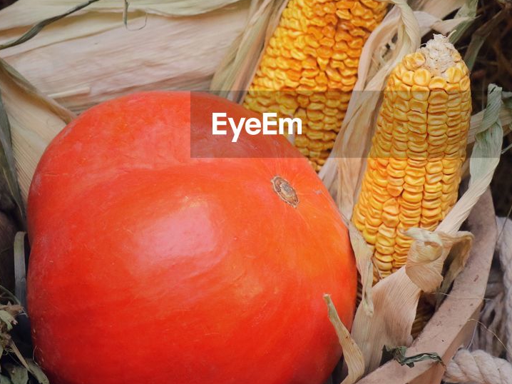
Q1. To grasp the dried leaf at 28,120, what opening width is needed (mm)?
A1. Somewhere near 38 millimetres.

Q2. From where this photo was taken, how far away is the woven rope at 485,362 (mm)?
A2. Somewhere near 686 millimetres.

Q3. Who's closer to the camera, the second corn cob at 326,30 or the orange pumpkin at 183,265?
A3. The orange pumpkin is the nearer one.

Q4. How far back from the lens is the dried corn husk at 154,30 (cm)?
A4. About 80.1 centimetres from the camera.

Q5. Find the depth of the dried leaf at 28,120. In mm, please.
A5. It's about 757 millimetres away.

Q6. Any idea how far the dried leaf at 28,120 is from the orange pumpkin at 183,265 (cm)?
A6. That's roughly 17.9 centimetres.

